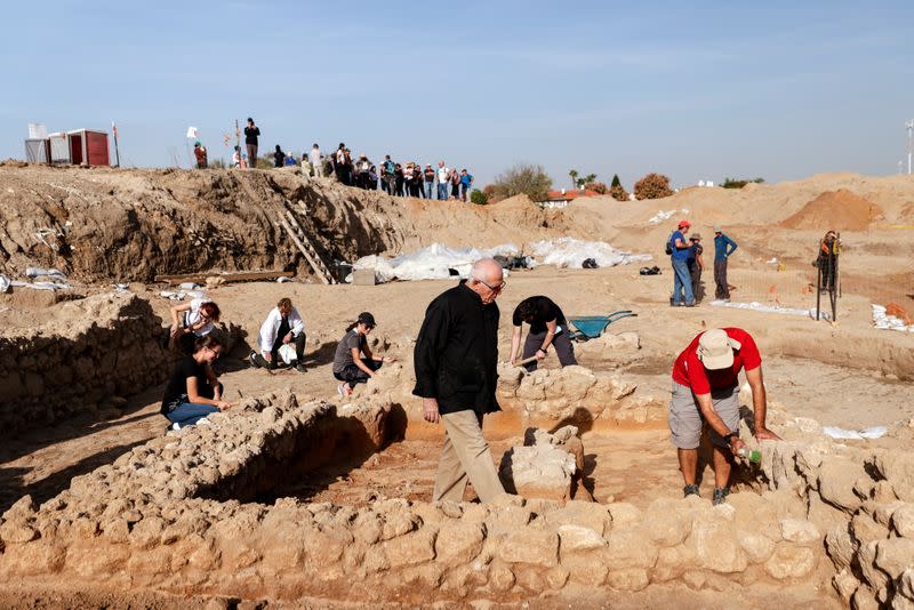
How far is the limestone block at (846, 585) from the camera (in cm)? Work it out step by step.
Endpoints: (835, 573), (854, 594)
Actual span ≈ 13.4 cm
Apparent span = √((854 - 835)² + (594 - 573)²) = 28 px
Focal length ≈ 800 px
Distance = focal length × actual span / apparent span = 800 × 13.4 / 28 = 382.9 cm
